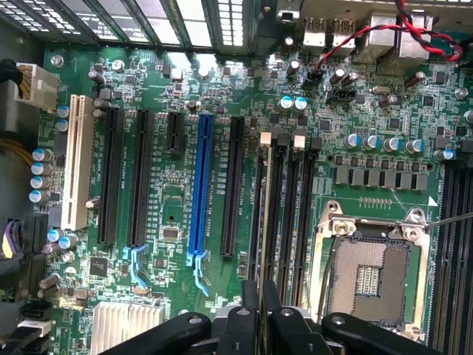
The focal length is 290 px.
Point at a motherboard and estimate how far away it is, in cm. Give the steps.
Location: (205, 173)
Endpoints: (35, 199), (439, 208)
Size in pixels = √((439 − 35)² + (208 − 199)²) = 404 px
True size ≈ 26.8 cm
Depth = focal length × true size ÷ size in pixels = 290 × 26.8 ÷ 404 = 19.2 cm
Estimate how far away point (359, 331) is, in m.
0.089
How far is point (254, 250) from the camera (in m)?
0.194
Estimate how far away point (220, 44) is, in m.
0.181
